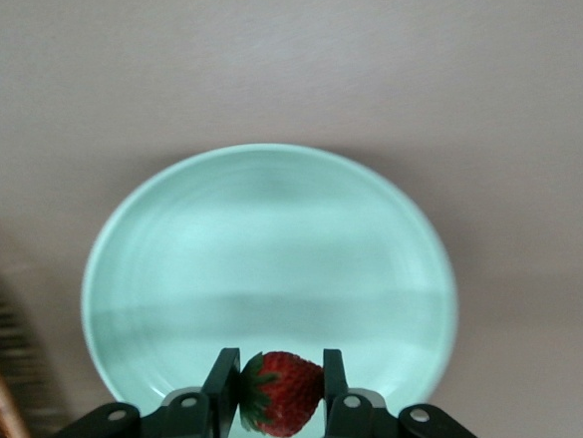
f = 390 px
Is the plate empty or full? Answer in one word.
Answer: Empty
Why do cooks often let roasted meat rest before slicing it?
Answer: Resting helps the meat keep more of its juices when it is cut.
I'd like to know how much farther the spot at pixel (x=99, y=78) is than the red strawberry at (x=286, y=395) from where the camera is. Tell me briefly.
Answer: That's about 6.1 cm.
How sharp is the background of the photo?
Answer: The background is soft and blurry.
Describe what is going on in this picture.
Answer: A black two-fingered gripper is holding a red strawberry with green leaves. Behind it is a round, pale mint-green plate on a plain light surface. Part of a brown, woven-looking object shows at the lower left edge.
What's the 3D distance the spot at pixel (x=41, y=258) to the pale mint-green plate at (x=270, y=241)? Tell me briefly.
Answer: The distance is about 13.2 cm.
